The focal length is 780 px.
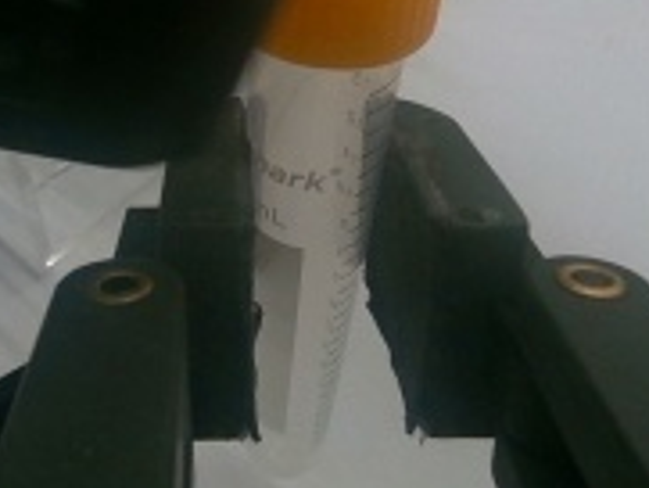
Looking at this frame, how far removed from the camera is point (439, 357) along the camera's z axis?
0.085 meters

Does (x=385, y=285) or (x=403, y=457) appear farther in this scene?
(x=403, y=457)

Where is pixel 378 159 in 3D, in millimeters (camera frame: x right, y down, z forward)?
(6, -10, 87)

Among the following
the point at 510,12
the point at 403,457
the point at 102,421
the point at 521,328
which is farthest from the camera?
the point at 510,12

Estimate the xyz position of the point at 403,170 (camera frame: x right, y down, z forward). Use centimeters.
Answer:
(0.9, -0.8, 8.8)

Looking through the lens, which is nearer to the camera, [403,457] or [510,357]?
[510,357]

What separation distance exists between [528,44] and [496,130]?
0.155ft

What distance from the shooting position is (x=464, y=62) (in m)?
0.264

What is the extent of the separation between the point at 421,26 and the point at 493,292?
0.092 ft

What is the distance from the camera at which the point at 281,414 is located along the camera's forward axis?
11.9 centimetres

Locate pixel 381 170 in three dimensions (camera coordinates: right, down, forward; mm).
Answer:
(7, -9, 92)

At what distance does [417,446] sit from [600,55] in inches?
6.32

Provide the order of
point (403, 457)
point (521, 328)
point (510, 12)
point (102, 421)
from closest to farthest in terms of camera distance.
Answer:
point (102, 421) < point (521, 328) < point (403, 457) < point (510, 12)

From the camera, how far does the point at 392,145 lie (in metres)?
0.092

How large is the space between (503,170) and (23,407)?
0.195 meters

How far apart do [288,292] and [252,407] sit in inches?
0.71

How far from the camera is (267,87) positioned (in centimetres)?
7.7

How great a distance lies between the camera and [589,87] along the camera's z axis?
261 mm

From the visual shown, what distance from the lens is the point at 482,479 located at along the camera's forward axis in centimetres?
17.8

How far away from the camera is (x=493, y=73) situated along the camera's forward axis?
0.262m

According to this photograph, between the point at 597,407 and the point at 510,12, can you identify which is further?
the point at 510,12

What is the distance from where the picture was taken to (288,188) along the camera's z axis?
86 mm
